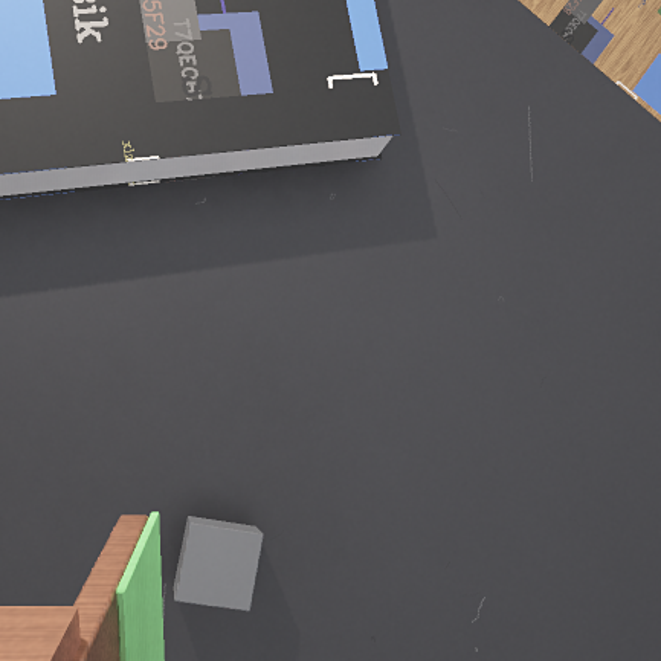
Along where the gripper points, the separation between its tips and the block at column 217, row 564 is 19.2 centimeters.
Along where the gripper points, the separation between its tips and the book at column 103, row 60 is 25.7 centimeters.
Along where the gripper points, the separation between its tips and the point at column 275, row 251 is 27.5 centimeters.
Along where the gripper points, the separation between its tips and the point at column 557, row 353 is 28.4 centimeters.
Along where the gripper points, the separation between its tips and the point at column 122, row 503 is 22.0 centimeters.
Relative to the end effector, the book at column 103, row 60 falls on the left.
